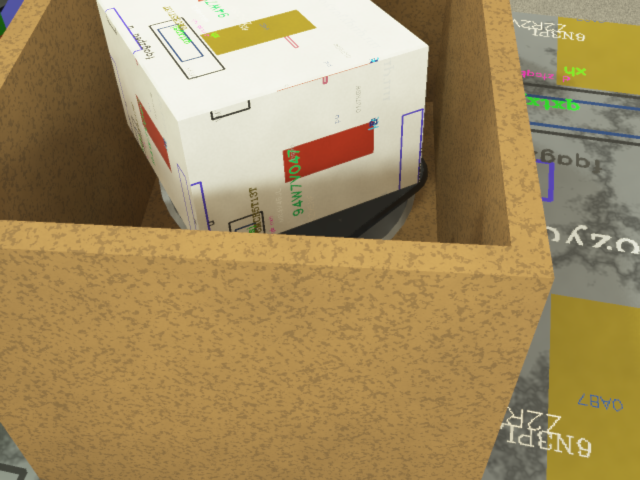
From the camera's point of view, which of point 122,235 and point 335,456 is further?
point 335,456

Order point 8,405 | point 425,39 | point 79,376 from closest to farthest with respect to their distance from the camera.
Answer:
point 79,376 → point 8,405 → point 425,39

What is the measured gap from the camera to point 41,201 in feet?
1.027

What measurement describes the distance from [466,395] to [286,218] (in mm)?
91

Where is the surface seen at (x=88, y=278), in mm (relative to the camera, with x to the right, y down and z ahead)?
(-71, 12, 231)

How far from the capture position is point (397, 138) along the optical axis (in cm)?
28.3

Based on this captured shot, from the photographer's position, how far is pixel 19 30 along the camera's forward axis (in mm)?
298

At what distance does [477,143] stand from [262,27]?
0.096 m

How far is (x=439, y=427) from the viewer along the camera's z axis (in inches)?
11.23

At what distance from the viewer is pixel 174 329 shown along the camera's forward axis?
0.249 m

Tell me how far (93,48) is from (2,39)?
72mm

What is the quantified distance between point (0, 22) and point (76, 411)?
25.2 cm

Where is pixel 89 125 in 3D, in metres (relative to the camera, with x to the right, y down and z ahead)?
(-0.111, -0.055, 0.362)

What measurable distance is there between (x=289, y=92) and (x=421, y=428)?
0.445 feet

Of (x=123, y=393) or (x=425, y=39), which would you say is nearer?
(x=123, y=393)

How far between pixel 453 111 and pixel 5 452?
280mm

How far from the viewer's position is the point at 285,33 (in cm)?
27.1

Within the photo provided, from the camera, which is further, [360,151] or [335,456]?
[335,456]

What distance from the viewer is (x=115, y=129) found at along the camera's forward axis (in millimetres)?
400

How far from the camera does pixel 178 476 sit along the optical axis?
0.338 m

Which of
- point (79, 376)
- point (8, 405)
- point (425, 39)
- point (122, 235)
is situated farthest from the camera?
point (425, 39)

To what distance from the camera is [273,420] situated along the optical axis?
29.1 centimetres

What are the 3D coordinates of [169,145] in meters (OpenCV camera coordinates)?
(-0.052, -0.033, 0.262)
